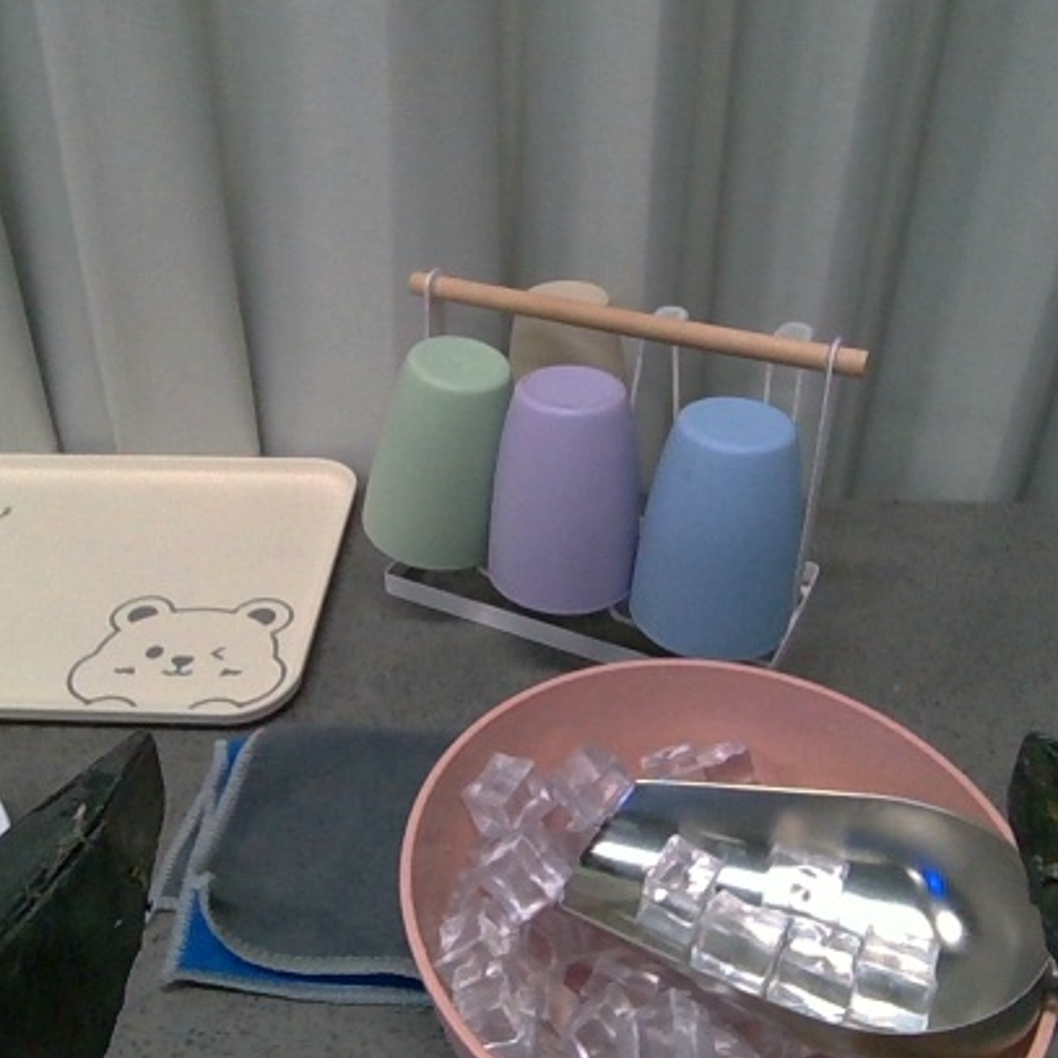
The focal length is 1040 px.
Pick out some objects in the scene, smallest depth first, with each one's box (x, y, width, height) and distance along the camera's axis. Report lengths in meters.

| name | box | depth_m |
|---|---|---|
| clear plastic ice cube | [847, 931, 91, 101] | 0.302 |
| clear plastic ice cube | [767, 918, 93, 104] | 0.308 |
| clear plastic ice cube | [689, 892, 101, 104] | 0.320 |
| clear plastic ice cube | [637, 834, 83, 112] | 0.338 |
| clear plastic ice cube | [478, 834, 94, 89] | 0.351 |
| clear plastic ice cube | [460, 754, 91, 86] | 0.372 |
| clear plastic ice cube | [551, 746, 81, 86] | 0.383 |
| blue cup | [629, 398, 174, 262] | 0.458 |
| purple cup | [489, 364, 150, 252] | 0.493 |
| green cup | [361, 335, 151, 234] | 0.531 |
| cup drying rack | [385, 268, 483, 400] | 0.561 |
| beige cup | [510, 281, 119, 104] | 0.585 |

